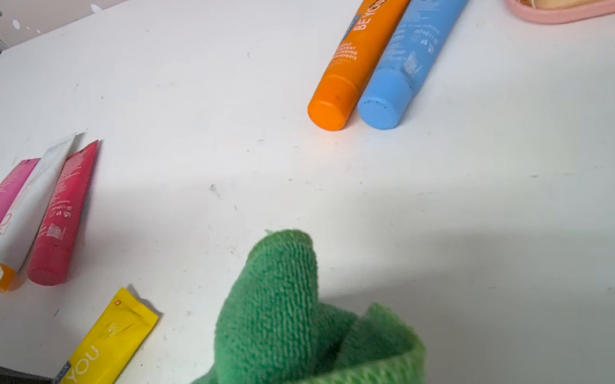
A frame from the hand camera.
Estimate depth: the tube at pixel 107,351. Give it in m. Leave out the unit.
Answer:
0.227
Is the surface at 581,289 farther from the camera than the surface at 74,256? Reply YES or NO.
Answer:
NO.
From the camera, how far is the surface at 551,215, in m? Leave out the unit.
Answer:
0.189
